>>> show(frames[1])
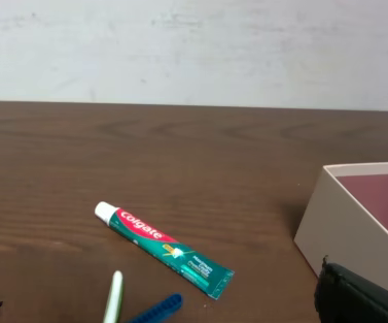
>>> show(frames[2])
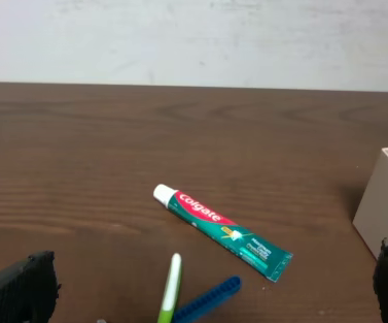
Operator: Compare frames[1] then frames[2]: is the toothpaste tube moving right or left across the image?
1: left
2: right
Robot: 2
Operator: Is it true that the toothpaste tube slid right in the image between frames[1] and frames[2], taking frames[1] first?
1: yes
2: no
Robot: 1
